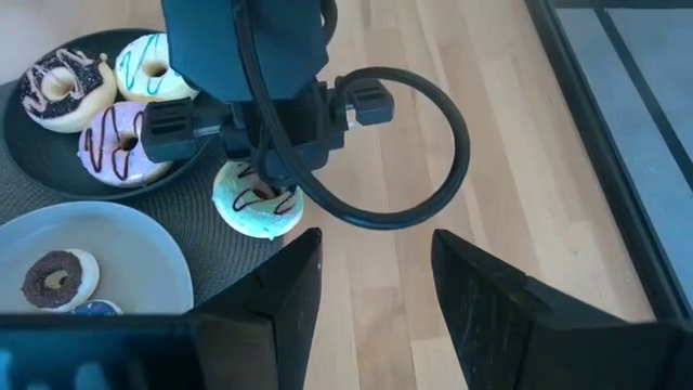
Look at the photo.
What's the tiny donut at pixel column 68, row 90's width in inches? Leave out the unit.
=> 3.5
From this vantage point, how far off is the tiny donut at pixel column 68, row 90 in inches? Leave out the unit.
=> 12.8
